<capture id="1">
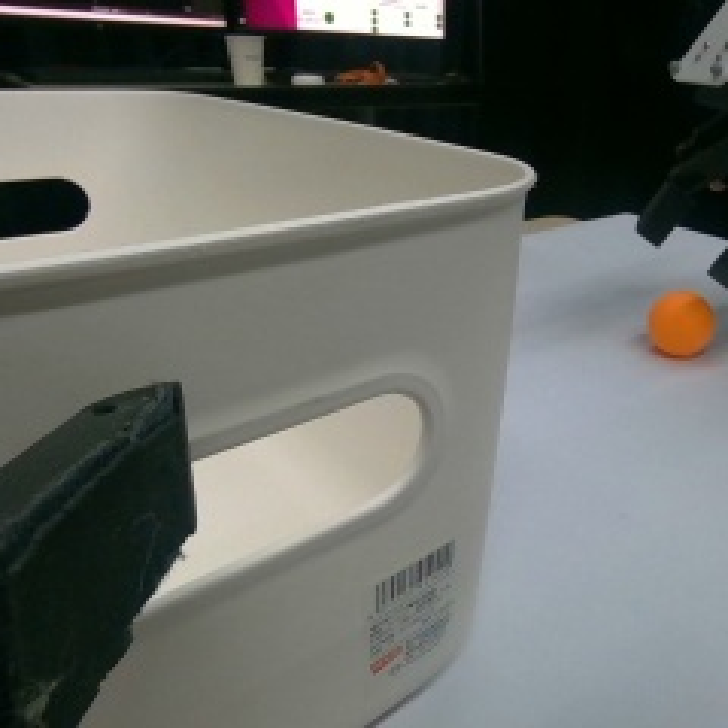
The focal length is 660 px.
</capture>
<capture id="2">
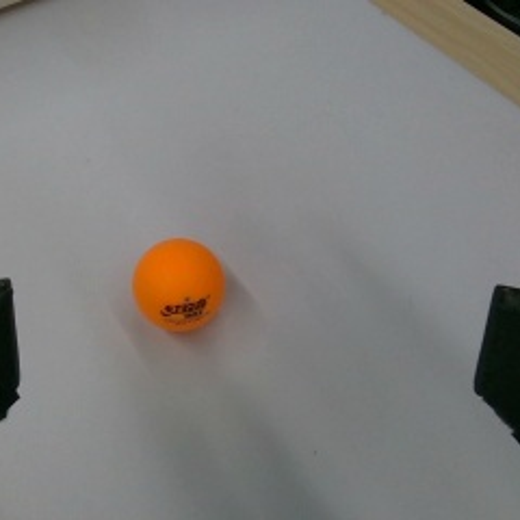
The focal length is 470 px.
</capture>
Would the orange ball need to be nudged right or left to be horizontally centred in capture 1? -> left
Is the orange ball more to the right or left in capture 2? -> left
